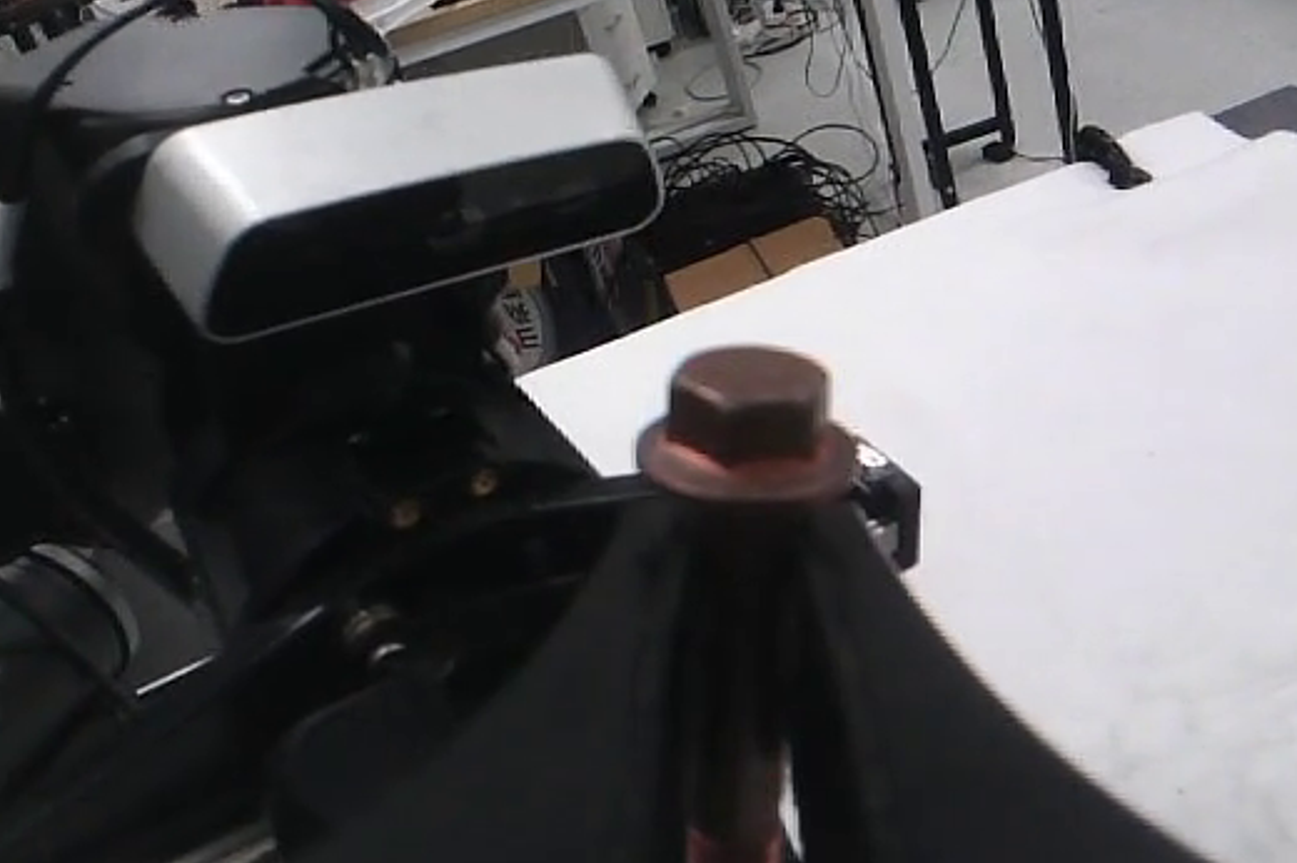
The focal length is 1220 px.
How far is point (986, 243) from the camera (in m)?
0.730
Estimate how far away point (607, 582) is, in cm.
9.7
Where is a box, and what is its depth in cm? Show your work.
Location: (759, 253)
Endpoints: (673, 295), (830, 232)
Span in the image = sqrt((830 - 673)**2 + (295 - 232)**2) = 169 px
Real span ~ 28.3 cm
Distance from the camera = focal length * real span / span in the image = 1220 * 28.3 / 169 = 204.3 cm
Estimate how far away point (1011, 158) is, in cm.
248.2
